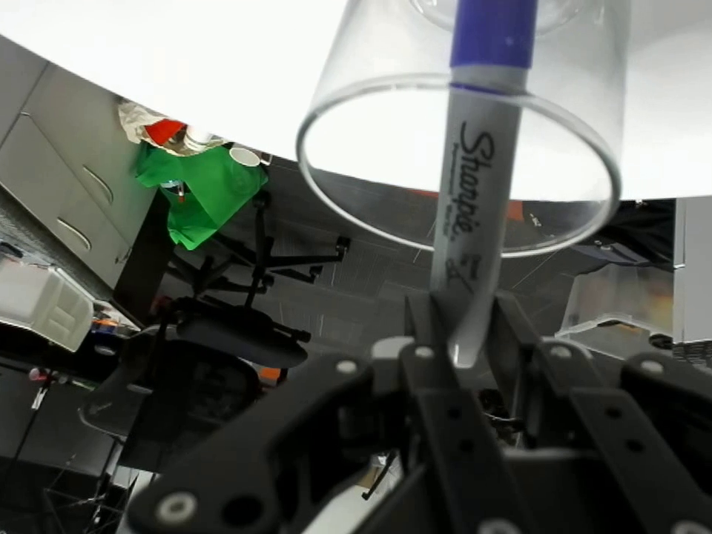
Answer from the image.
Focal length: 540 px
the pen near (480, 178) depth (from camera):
137mm
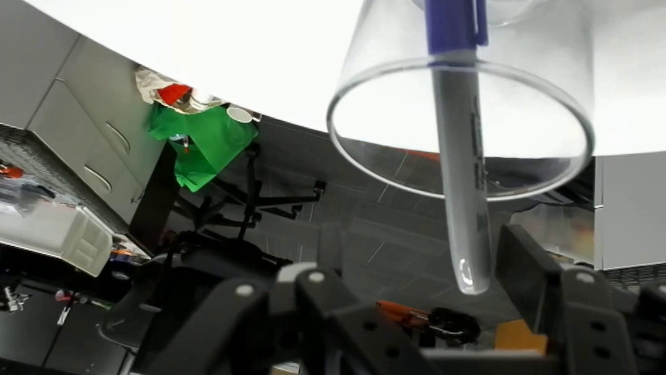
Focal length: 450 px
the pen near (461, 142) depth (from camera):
140mm
